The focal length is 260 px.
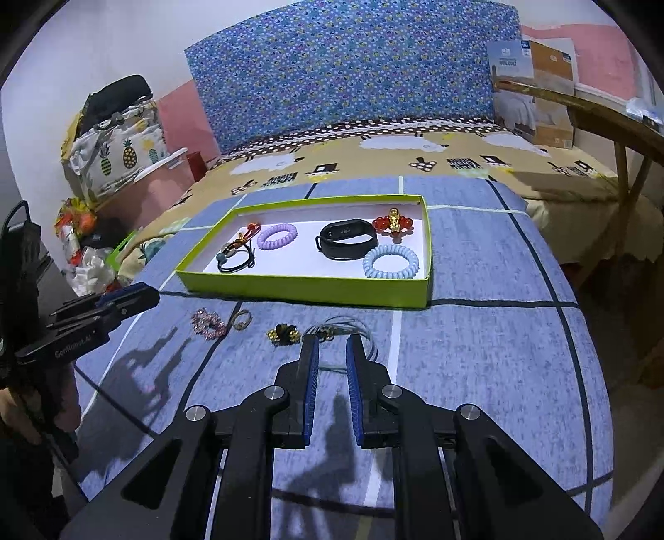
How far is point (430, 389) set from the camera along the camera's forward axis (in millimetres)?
150

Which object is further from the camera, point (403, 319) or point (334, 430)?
point (403, 319)

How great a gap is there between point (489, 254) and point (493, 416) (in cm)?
17.0

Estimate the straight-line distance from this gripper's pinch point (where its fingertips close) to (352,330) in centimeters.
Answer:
7.4

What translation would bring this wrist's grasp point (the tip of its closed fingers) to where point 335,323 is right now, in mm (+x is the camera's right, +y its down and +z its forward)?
(3, 0, 80)

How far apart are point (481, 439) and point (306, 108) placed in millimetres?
1510

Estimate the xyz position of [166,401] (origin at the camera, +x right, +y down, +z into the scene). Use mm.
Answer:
(-144, 108, 171)

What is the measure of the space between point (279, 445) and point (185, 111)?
1.80m

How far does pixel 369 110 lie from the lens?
1.15 m

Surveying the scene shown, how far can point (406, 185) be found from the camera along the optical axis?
1.248ft

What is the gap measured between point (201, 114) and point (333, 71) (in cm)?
83.7

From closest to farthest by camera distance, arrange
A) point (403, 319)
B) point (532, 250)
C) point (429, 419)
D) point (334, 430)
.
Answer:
point (429, 419) < point (334, 430) < point (403, 319) < point (532, 250)

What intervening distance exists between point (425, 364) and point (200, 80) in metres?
1.77

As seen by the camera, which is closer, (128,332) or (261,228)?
(128,332)

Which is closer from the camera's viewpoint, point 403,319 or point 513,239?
point 403,319

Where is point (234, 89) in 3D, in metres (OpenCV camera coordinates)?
(-0.559, -1.103, 1.105)

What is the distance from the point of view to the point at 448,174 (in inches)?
21.97

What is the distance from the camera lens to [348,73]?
3.340ft

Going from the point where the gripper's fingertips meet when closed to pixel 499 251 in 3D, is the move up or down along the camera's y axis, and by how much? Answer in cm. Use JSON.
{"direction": "up", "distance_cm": 6.5}

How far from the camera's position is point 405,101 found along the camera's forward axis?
108.6 centimetres

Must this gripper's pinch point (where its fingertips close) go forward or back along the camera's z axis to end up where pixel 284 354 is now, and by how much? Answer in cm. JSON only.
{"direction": "forward", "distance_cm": 6.8}

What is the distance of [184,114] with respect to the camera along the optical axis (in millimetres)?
1179

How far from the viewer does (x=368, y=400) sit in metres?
0.08

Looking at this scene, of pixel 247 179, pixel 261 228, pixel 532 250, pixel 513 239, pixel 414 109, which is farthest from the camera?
pixel 414 109

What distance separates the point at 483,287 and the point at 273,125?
1465 mm

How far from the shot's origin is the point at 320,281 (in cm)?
20.9

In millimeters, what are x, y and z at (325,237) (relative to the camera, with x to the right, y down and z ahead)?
(-5, -46, 284)
